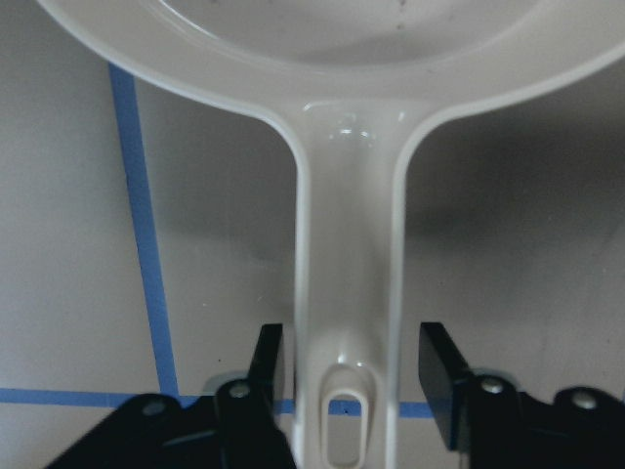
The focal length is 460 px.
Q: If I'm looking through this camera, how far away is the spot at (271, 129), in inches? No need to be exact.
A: 8 in.
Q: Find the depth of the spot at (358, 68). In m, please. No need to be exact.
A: 0.18 m.
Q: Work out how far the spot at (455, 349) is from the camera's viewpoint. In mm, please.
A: 131 mm.
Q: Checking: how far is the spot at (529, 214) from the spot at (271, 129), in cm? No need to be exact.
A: 12 cm.
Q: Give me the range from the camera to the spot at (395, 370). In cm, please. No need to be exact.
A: 14 cm.
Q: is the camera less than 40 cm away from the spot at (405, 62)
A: Yes.
